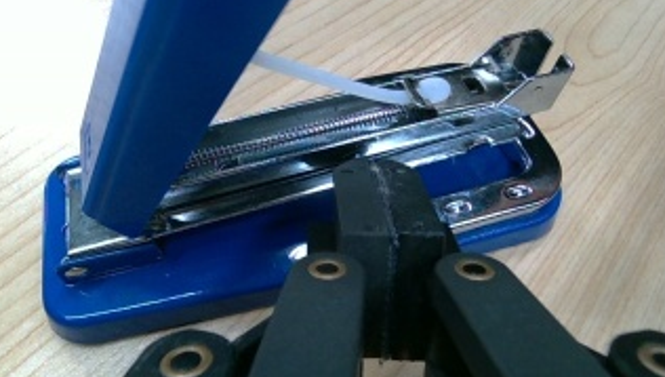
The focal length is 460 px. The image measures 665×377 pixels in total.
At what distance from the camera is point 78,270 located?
0.320ft

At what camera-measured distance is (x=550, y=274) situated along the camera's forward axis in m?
0.122

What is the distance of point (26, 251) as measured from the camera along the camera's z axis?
0.379 ft

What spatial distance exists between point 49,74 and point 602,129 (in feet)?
0.610

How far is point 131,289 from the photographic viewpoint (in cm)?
10.0

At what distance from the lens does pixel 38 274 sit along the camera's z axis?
112mm

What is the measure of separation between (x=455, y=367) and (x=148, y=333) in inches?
2.94

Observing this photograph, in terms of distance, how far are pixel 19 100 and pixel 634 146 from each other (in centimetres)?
19.9

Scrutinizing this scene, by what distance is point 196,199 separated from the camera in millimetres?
99

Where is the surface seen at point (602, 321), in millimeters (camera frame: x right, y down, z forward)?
(68, 33, 115)

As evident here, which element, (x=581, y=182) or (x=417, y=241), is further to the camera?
(x=581, y=182)

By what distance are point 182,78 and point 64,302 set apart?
64 millimetres

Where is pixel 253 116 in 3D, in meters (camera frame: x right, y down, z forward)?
(-0.018, -0.016, 0.104)

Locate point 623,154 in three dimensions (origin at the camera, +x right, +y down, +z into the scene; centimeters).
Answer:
(9.3, -1.1, 14.6)

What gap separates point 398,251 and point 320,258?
12 millimetres

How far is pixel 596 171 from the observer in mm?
142

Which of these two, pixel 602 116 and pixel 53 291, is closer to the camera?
pixel 53 291

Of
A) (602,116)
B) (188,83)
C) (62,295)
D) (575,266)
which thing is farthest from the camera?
(602,116)

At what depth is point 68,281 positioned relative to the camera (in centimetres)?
9.9

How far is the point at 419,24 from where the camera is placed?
0.179m

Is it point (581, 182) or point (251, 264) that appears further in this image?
point (581, 182)

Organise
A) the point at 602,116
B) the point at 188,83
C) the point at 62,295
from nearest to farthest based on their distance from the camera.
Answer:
1. the point at 188,83
2. the point at 62,295
3. the point at 602,116
